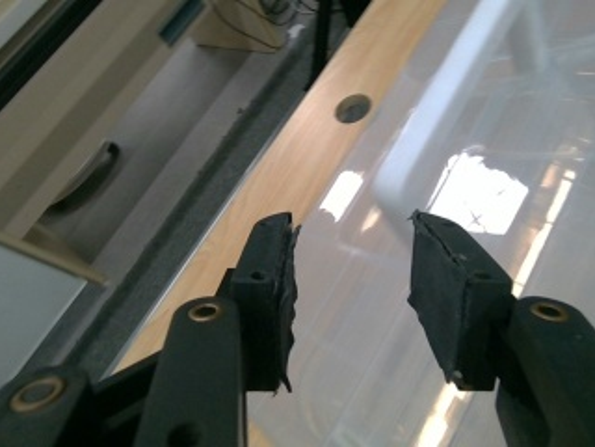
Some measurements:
1. Can you tell how far the lid located at (588, 187) is from the camera?
[A] 813 millimetres [B] 330 millimetres [C] 518 millimetres [D] 1278 millimetres
B
2. nearer the camera? the surface at (132, 159) or the surface at (222, 194)
[A] the surface at (222, 194) [B] the surface at (132, 159)
A
3. camera distance: the surface at (0, 27) less than the surface at (142, 27)?
[A] No [B] Yes
B
4. Between the surface at (538, 220) and the surface at (8, 218), which is nearer the lens?
[A] the surface at (8, 218) [B] the surface at (538, 220)
B
5. Range to the surface at (315, 222)?
[A] 242 millimetres [B] 458 millimetres
B
6. What is the distance between the surface at (0, 27) and the surface at (538, 220), measured point to point?
[A] 462 millimetres [B] 774 millimetres [C] 2175 millimetres [D] 1298 millimetres
D
7. Estimate how far the lid located at (588, 187) lies from the surface at (222, 194) in the physical scene.
[A] 2453 millimetres [B] 9691 millimetres [C] 4876 millimetres [D] 1234 millimetres
D
